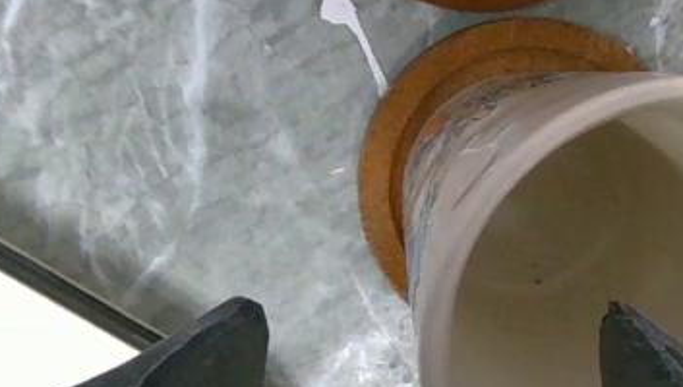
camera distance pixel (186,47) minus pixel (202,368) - 153 mm
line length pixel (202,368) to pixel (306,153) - 165 mm
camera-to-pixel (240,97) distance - 273 mm
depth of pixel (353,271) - 286 mm
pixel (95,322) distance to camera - 270 mm
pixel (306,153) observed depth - 277 mm
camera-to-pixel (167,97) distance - 273 mm
